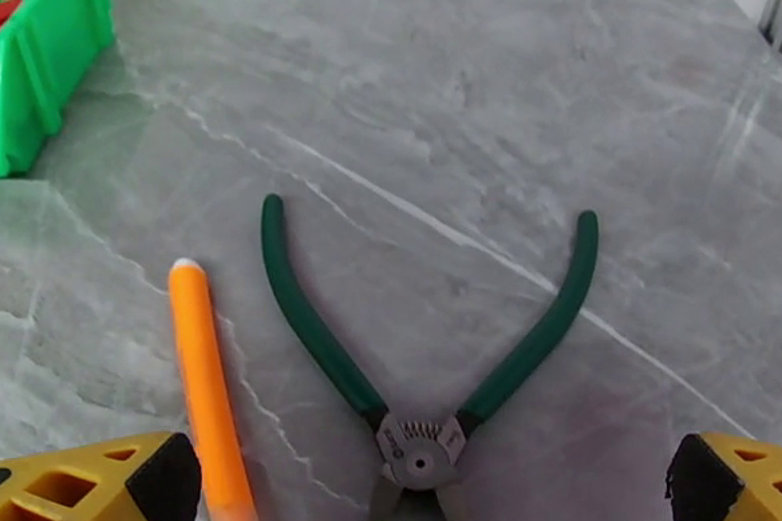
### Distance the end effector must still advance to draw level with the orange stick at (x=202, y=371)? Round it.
around 7 cm

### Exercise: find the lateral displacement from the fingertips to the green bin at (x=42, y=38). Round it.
left 21 cm

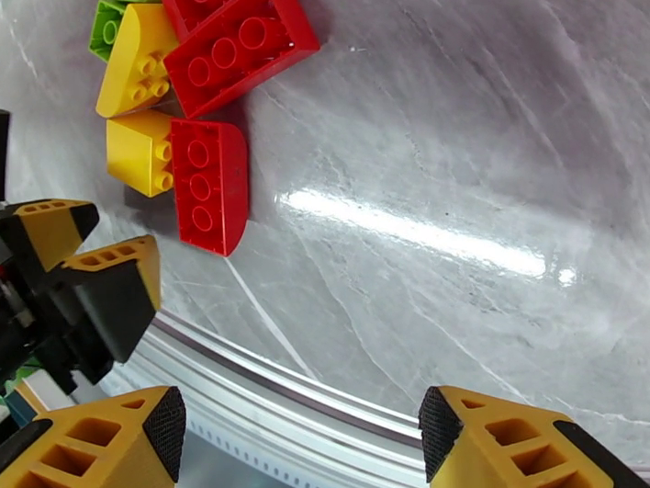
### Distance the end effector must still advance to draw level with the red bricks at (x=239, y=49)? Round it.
around 10 cm

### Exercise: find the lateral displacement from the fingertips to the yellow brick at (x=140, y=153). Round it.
left 8 cm

